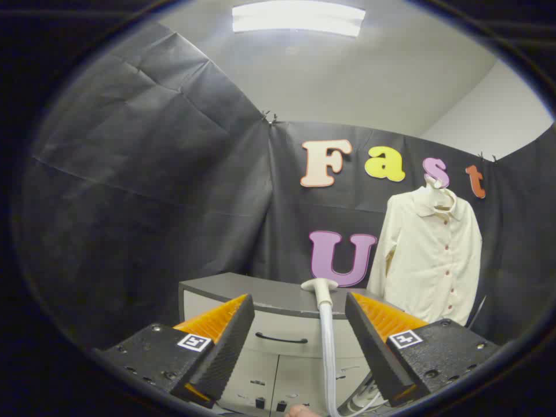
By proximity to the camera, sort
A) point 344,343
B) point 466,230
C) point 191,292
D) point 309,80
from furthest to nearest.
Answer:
point 309,80
point 466,230
point 191,292
point 344,343

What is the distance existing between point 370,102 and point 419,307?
2449 mm

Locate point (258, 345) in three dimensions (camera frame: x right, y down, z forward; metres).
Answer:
(-0.054, 0.321, 0.293)

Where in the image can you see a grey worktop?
(253, 289)

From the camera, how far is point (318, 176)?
0.94 m

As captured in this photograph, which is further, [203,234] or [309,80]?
[309,80]

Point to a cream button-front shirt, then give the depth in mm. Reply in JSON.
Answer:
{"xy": [430, 255], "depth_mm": 428}

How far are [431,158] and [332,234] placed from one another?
0.88 metres

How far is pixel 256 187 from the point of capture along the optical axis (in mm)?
860

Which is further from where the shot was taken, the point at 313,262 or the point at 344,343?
the point at 313,262

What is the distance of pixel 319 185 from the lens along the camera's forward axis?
0.92 meters

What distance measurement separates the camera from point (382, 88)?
5.093 ft

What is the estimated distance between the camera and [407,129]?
202.3cm

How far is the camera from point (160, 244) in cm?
49.3

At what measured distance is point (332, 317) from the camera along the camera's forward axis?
29.1 centimetres

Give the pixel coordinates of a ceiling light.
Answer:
(298,18)

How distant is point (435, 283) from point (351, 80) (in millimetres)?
2263

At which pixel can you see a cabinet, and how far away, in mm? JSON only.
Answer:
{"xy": [276, 336], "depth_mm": 297}

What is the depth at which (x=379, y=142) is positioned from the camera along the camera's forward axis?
3.167 feet

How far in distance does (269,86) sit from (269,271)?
79.85 inches

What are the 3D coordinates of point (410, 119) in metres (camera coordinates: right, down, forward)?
(1.790, -1.492, 1.908)
